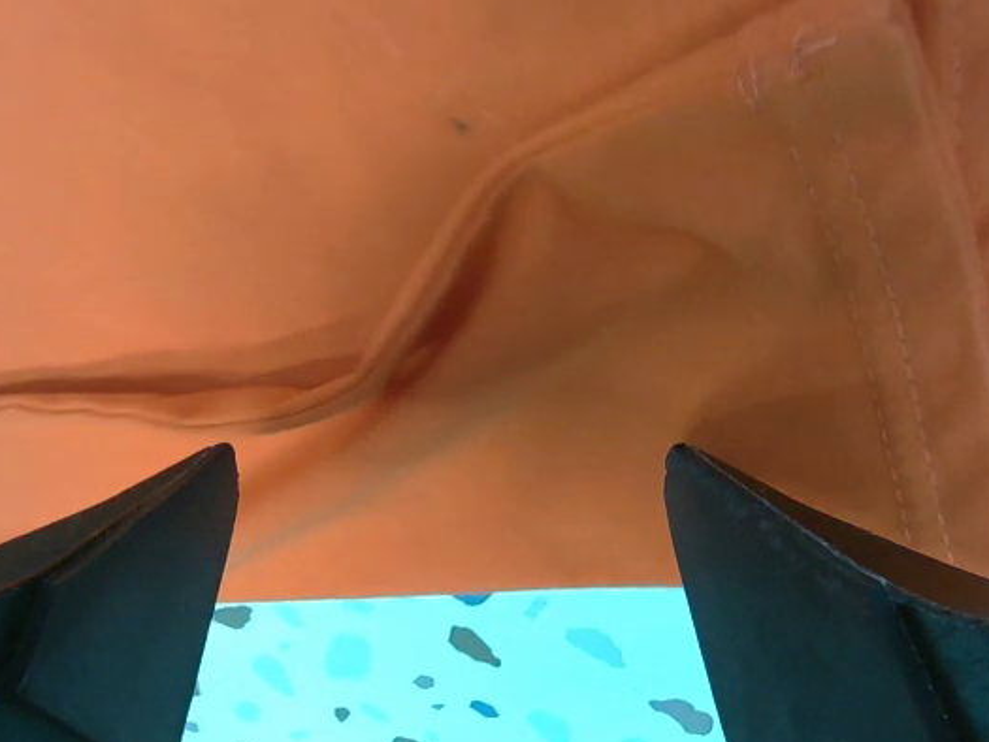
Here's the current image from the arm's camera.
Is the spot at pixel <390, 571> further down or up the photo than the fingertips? The spot at pixel <390, 571> is further down in the photo.
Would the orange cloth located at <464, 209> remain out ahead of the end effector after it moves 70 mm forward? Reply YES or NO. NO
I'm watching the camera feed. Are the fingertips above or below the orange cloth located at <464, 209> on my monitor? In the picture, the fingertips are below the orange cloth located at <464, 209>.
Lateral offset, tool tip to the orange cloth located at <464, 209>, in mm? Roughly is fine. About 3 mm right, I think.
